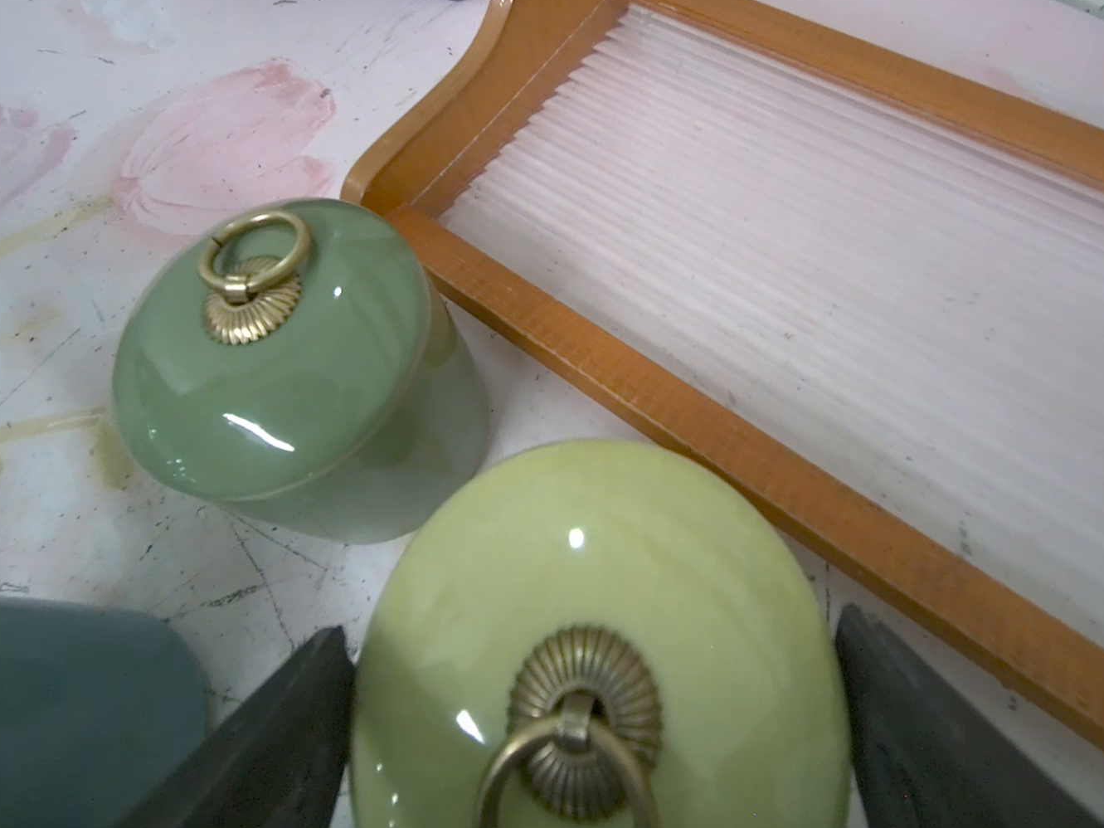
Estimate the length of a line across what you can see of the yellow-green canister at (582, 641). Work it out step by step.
Actual size ~ 7.5 cm
Opposite edges: (365, 641), (832, 641)
Size in pixels = 832 - 365 = 467 px
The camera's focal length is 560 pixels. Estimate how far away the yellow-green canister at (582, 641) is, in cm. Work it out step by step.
Depth = focal length * actual size / size in pixels = 560 * 7.5 / 467 = 9.0 cm
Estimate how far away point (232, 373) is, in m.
0.12
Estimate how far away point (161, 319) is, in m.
0.13
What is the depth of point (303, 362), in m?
0.12
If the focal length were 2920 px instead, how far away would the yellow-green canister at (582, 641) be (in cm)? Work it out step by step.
Depth = focal length * actual size / size in pixels = 2920 * 7.5 / 467 = 46.9 cm
